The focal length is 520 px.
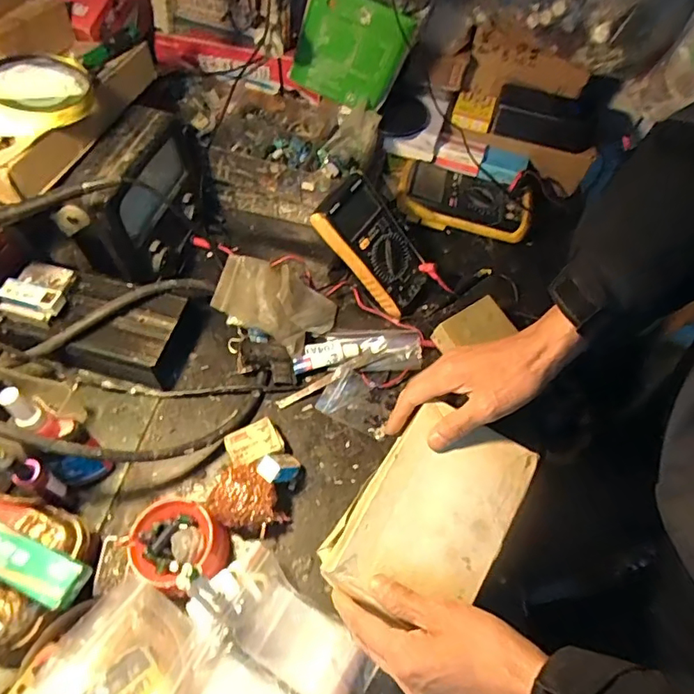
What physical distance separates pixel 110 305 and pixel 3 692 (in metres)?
0.36

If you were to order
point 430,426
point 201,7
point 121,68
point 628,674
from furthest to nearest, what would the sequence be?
point 201,7, point 121,68, point 430,426, point 628,674

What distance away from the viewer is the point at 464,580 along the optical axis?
43.4 cm

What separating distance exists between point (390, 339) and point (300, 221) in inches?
9.29

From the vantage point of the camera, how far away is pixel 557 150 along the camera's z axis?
0.74 meters

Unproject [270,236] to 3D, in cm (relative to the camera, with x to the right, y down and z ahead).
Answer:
(-11.1, -15.9, 74.3)

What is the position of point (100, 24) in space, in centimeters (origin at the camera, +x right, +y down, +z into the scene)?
(-29.0, -38.0, 60.7)

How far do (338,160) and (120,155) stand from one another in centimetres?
26.5

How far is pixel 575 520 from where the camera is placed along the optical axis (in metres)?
0.88

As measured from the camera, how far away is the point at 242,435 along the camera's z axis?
1.816ft

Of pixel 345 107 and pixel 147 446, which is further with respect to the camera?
pixel 345 107

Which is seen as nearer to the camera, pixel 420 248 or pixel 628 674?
pixel 628 674

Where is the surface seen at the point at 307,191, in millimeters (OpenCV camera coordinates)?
(-51, -201, 664)

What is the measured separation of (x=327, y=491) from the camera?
551 mm

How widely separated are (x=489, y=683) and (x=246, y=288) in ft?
1.42

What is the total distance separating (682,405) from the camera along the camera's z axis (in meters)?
0.48

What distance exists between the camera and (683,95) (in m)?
0.57

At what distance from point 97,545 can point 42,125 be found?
402 millimetres

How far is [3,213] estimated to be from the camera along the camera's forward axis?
1.540 feet

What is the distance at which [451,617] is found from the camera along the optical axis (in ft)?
1.23

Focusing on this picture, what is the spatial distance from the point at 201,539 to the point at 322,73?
0.56 m

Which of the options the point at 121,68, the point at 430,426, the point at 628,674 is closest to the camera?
the point at 628,674

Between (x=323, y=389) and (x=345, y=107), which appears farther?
(x=345, y=107)
